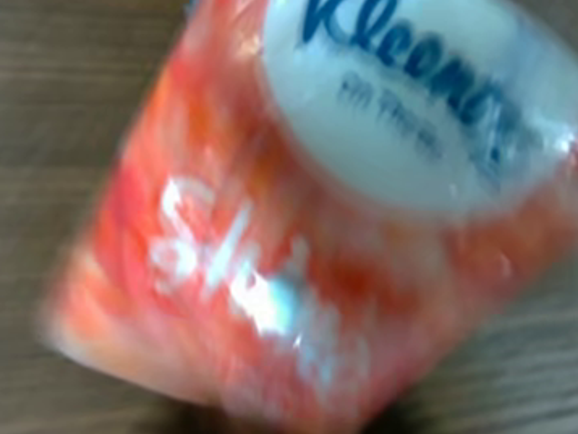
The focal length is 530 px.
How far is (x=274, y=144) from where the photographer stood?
0.257 ft

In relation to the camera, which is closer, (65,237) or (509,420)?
(65,237)

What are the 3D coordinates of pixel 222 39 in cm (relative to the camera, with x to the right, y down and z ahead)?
(-1.0, -2.6, 7.7)

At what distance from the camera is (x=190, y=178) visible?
0.262 ft

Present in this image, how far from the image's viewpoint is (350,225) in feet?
0.275

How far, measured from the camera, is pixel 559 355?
0.133 m

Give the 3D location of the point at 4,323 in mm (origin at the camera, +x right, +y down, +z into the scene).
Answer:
(-51, 19, 96)

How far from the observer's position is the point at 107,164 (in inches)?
3.64

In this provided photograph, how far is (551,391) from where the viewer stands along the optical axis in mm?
135

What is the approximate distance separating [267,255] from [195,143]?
0.020m

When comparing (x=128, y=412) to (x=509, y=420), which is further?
(x=509, y=420)

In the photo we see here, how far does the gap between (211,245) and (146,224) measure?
0.011 metres

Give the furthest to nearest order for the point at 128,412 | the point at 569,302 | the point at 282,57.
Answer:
1. the point at 569,302
2. the point at 128,412
3. the point at 282,57

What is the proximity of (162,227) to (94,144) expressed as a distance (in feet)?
0.073

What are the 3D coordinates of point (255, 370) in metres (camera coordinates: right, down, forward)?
(-0.005, 0.024, 0.084)

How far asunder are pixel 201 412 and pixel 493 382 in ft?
0.279

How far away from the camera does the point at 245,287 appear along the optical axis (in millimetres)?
82

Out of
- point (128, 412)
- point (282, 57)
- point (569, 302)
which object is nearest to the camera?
point (282, 57)

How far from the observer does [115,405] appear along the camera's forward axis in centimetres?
10.6

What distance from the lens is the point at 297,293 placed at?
8.3 centimetres

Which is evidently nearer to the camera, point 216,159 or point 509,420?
point 216,159

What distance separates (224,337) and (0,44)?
0.059 meters

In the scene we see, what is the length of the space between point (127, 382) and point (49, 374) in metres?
0.014
